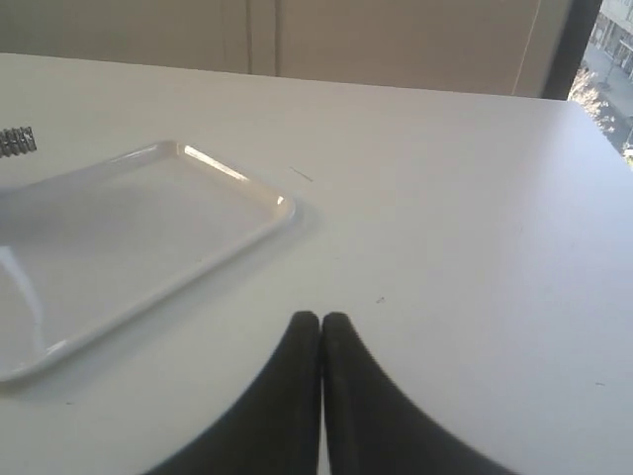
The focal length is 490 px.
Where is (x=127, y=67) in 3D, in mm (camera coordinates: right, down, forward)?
(-281, -225, 732)

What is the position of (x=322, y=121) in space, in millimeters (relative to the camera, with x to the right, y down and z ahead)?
(8, -118, 589)

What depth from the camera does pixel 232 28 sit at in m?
0.857

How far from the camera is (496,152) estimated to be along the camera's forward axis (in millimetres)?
526

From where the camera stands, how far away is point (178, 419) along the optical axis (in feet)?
0.861

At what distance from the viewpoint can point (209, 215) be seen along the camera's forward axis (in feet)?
1.375

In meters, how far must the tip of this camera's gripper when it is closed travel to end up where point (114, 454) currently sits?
0.182

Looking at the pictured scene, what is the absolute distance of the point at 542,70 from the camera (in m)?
0.898

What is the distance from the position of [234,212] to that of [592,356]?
0.930ft

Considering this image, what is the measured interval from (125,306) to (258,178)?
179 mm

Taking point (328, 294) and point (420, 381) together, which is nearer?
point (420, 381)

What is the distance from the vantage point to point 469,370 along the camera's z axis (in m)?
0.292

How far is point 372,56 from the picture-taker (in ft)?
2.888

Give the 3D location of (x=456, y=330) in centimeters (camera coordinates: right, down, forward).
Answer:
(9.1, 7.2, 31.8)

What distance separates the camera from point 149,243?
0.384 metres

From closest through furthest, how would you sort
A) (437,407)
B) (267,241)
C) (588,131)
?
1. (437,407)
2. (267,241)
3. (588,131)

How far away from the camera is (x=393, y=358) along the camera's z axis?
298 millimetres

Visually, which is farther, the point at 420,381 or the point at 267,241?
the point at 267,241

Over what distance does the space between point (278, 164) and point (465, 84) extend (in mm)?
552

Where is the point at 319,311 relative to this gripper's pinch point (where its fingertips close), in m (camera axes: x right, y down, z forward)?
(0.003, 0.030, 0.209)

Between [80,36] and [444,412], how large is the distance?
0.874 meters

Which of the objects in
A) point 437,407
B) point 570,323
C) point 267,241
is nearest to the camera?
point 437,407

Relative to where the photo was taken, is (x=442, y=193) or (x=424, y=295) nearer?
(x=424, y=295)

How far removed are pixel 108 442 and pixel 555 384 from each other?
248 millimetres

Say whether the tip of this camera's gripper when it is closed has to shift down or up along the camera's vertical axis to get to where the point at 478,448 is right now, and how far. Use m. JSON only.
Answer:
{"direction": "down", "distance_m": 0.086}

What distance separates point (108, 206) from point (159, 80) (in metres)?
0.323

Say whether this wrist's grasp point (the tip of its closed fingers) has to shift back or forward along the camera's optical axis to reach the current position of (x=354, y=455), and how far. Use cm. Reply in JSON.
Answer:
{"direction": "back", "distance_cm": 5.8}
